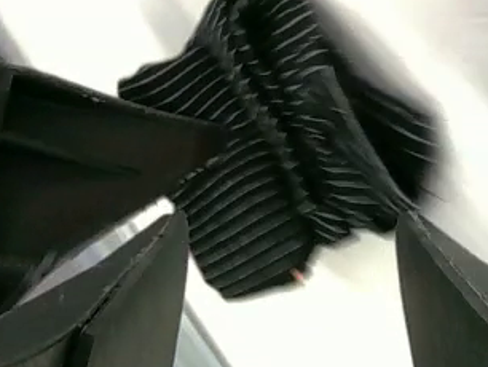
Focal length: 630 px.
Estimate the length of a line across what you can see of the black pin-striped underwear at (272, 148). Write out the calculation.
Physical span ≈ 9.7 cm
Edge pixels: (181, 52), (351, 232)
Span in pixels = √((351 − 181)² + (232 − 52)²) = 248 px
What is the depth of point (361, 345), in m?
0.262
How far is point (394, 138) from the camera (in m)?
0.207
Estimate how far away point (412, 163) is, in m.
0.206
